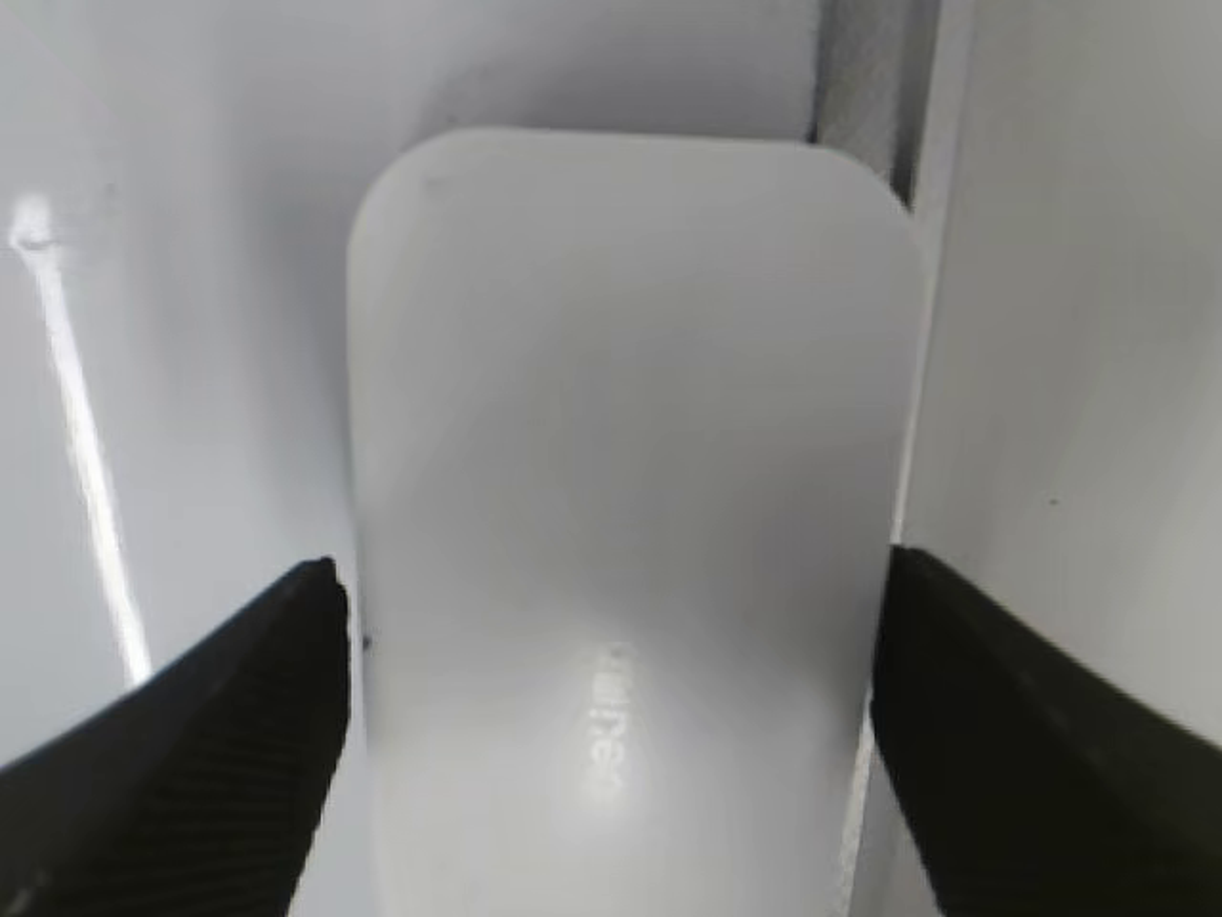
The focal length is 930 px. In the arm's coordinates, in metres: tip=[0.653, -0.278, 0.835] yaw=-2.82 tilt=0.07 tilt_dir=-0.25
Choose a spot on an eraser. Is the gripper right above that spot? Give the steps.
Eraser: pixel (623, 478)
Going straight down, the gripper lands at: (606, 620)
Offset right in the image: about 0.002 m
Offset up in the image: about 0.024 m
Image right, in the arm's axes = (cos(yaw), sin(yaw)) = (cos(-2.82), sin(-2.82)) = (-0.949, -0.316)
Image up, in the arm's axes = (-sin(yaw), cos(yaw)) = (0.316, -0.949)
Move = offset right * image right + offset up * image up = 0.002 * (-0.949, -0.316) + 0.024 * (0.316, -0.949) = (0.006, -0.023) m
Target = tip + move = (0.653, -0.278) + (0.006, -0.023) = (0.659, -0.301) m
Length of the move = sqrt(0.006^2 + (-0.023)^2) = 0.024 m
Lined up (within 0.02 m)? 0.024 >= 0.02, so no
